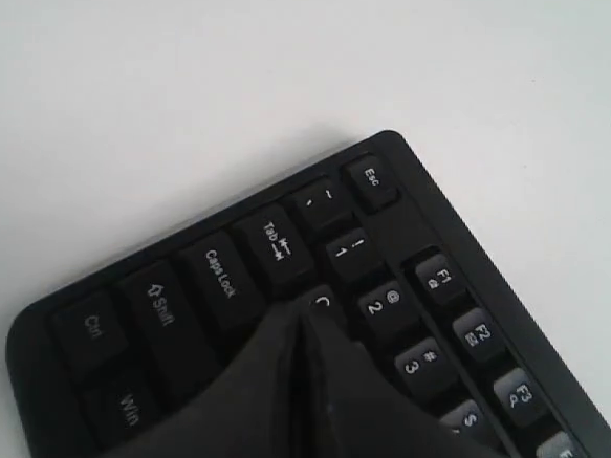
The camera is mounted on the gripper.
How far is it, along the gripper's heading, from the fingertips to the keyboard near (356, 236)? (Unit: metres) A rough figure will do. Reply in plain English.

Along where the gripper points, the separation between its tips and the keyboard near (356, 236) is 0.05 m.

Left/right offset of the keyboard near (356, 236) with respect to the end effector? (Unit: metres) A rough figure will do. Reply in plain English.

Centering the tool tip on the keyboard near (356, 236) calls for a sideways translation of 0.02 m to the right.

